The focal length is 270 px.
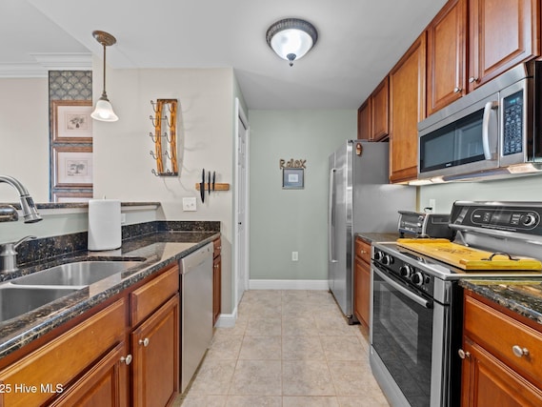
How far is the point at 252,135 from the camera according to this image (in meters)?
3.49

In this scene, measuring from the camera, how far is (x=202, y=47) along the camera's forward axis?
7.03 ft

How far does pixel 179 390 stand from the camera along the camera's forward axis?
1.52 m

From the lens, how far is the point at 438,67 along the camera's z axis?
168 cm

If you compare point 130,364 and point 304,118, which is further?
point 304,118

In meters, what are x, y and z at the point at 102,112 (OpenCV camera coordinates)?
(-1.26, -0.68, 2.06)

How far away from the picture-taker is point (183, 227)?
8.19 ft

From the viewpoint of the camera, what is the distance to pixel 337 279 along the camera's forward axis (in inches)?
112

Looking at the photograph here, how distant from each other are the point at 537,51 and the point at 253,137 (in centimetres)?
279

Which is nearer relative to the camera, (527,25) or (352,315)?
(527,25)

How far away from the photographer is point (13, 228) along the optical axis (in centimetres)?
120

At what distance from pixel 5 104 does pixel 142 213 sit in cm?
207

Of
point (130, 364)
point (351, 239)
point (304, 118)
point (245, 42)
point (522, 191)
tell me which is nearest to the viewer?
point (130, 364)

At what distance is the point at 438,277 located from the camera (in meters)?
1.07

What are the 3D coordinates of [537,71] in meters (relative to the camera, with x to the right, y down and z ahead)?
(1.08, -0.53, 1.03)

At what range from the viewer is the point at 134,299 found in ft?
3.57

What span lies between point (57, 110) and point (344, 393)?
356 centimetres

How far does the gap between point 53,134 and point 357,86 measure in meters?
3.15

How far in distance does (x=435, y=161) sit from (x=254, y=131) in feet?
7.62

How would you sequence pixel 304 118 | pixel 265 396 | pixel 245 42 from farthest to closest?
pixel 304 118 → pixel 245 42 → pixel 265 396

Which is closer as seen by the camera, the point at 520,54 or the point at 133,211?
the point at 520,54

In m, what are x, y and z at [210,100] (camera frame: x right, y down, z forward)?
(-0.55, -0.95, 2.47)

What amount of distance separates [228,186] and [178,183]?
463 millimetres
